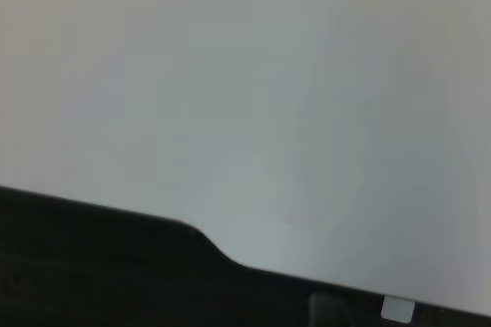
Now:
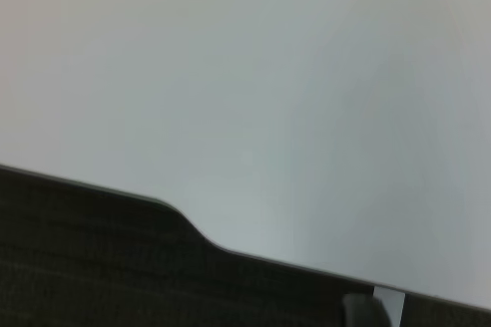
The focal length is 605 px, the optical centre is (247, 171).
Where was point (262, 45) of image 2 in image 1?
[273, 68]
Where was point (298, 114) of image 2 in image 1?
[309, 134]
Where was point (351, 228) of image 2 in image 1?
[361, 243]
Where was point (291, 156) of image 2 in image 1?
[303, 174]
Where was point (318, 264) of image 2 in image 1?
[331, 278]
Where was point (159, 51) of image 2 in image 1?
[175, 77]
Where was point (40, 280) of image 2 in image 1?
[63, 275]
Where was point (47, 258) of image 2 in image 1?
[69, 254]
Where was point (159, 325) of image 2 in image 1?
[179, 316]
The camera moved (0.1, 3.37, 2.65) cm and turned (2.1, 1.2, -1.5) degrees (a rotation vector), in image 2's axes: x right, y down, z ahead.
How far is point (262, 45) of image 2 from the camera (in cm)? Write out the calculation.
Match in image 1: (273, 68)
Lens distortion: small
Corrected for the turn = (273, 68) rotated by (-2.1, -1.2, 1.5) degrees = (263, 91)
Parallax in y = 91 - 45 = 46 px
Pixels from centre = 91 - 171 = -80 px
Depth = (focal length · move down - pixels from centre · move ahead) / parallax = (605 · 3.37 - (-80) · 2.65) / 46 = (2038.85 - (-212)) / 46 = 2250.85 / 46 = 48.9 cm
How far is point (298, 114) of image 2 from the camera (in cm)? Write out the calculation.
Match in image 1: (309, 134)
Lens distortion: small
Corrected for the turn = (309, 134) rotated by (-2.1, -1.2, 1.5) degrees = (297, 158)
Parallax in y = 158 - 114 = 44 px
Pixels from centre = 158 - 171 = -13 px
Depth = (focal length · move down - pixels from centre · move ahead) / parallax = (605 · 3.37 - (-13) · 2.65) / 44 = (2038.85 - (-34.45)) / 44 = 2073.3 / 44 = 47.1 cm
